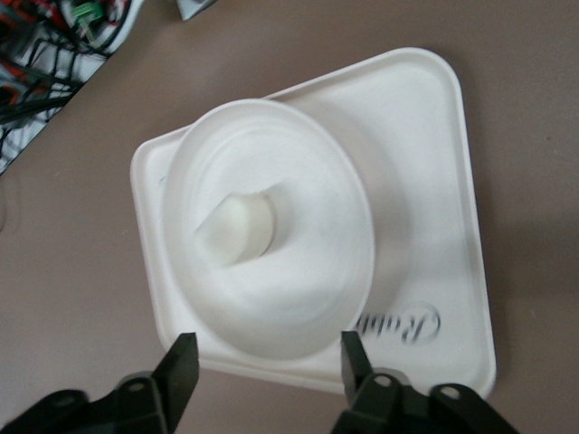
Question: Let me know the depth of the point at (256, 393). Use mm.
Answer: approximately 320 millimetres

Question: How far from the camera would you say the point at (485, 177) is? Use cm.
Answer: approximately 19.9 centimetres

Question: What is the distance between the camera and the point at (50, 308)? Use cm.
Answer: approximately 53.9 centimetres

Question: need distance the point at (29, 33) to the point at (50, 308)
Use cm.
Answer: approximately 38.8 centimetres

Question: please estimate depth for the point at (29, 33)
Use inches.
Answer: approximately 16.8 inches

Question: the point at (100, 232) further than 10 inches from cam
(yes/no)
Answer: yes

